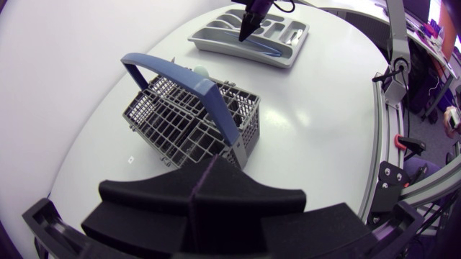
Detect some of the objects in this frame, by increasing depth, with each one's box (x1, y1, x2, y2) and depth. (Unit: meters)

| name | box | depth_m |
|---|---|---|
| gray dishwasher cutlery basket | [121, 53, 260, 168] | 0.236 |
| gray cutlery tray | [188, 9, 309, 68] | 0.442 |

